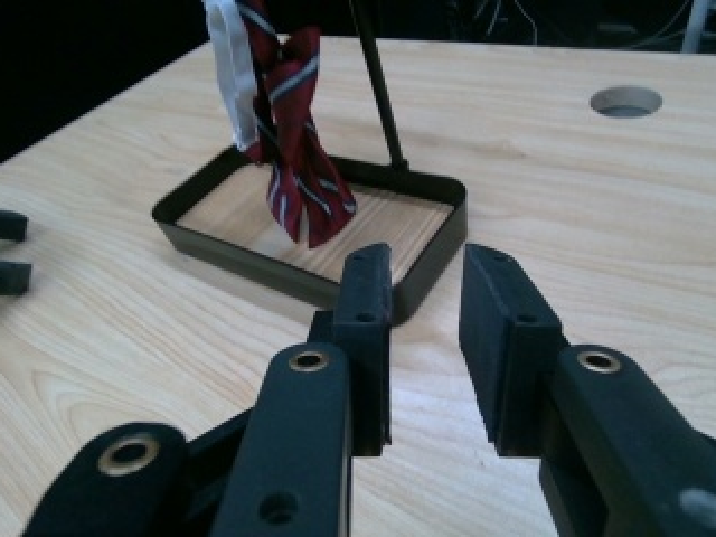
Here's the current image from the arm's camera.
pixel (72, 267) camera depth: 0.367 m
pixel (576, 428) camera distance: 0.062 m
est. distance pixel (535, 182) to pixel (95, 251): 0.321 m
